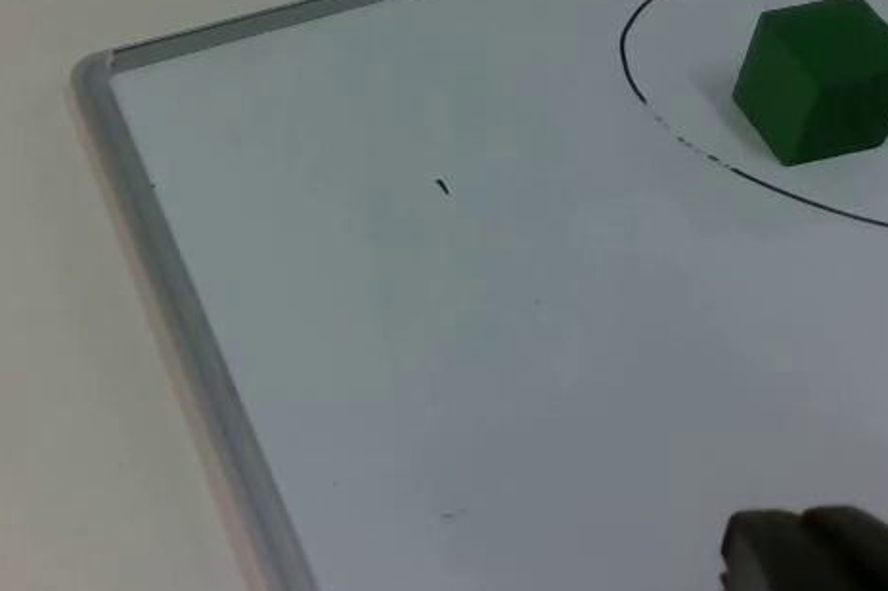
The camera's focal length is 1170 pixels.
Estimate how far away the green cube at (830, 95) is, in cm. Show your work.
Real size ≈ 6.8 cm
Edge pixels: (809, 2), (843, 153)
Size in pixels = sqrt((843 - 809)^2 + (153 - 2)^2) = 155 px
Distance = focal length * real size / size in pixels = 1170 * 6.8 / 155 = 51.3 cm
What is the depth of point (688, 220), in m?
0.509
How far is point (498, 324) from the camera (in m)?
0.474
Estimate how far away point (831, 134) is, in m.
0.518
